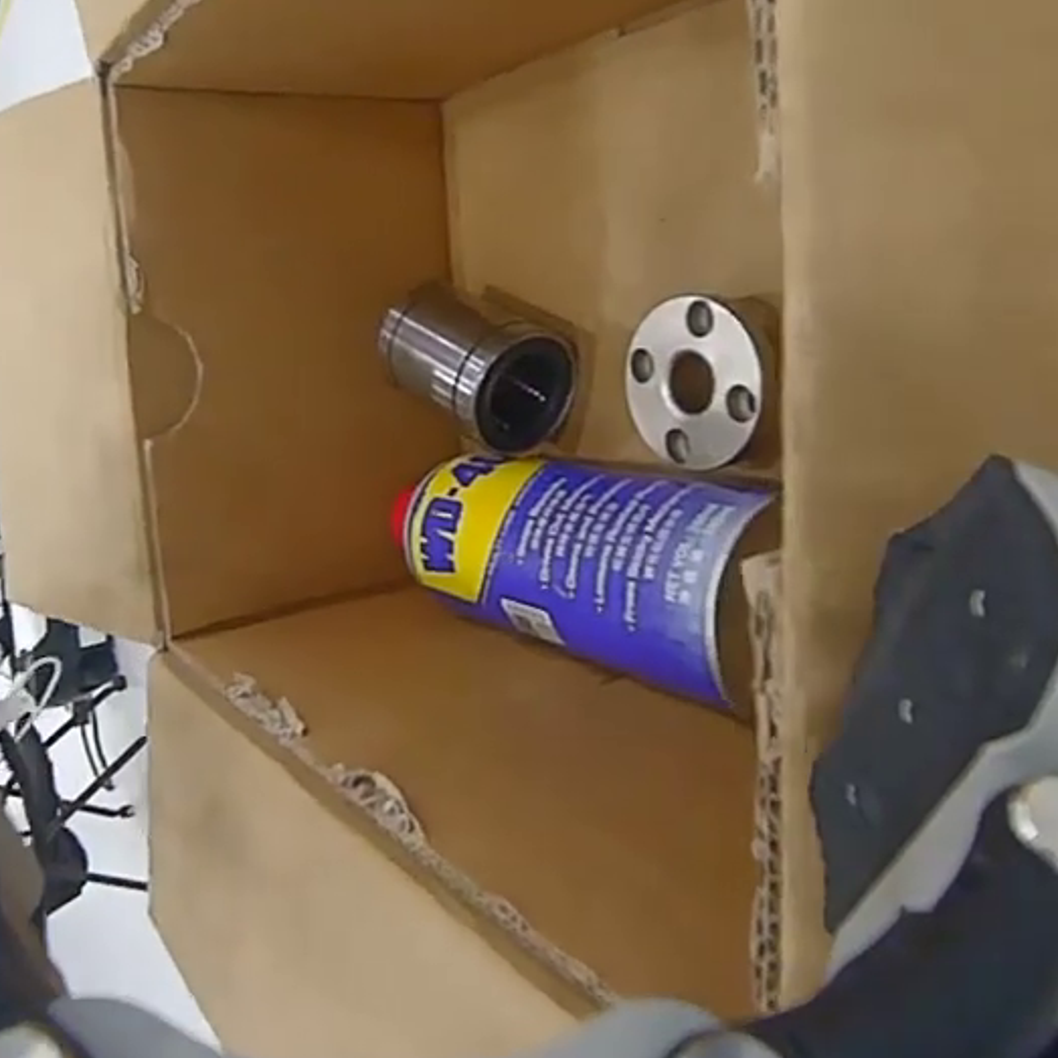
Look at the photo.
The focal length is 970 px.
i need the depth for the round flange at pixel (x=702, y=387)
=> 31.8 centimeters.
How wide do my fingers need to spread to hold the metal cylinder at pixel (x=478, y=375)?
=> 4.1 centimeters.
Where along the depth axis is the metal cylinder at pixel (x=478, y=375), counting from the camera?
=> 36.0 centimeters.
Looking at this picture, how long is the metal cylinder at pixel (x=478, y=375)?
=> 8.5 centimeters.
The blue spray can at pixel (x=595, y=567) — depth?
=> 29.5 centimeters.
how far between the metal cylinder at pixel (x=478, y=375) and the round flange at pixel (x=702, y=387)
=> 8.4 centimeters.
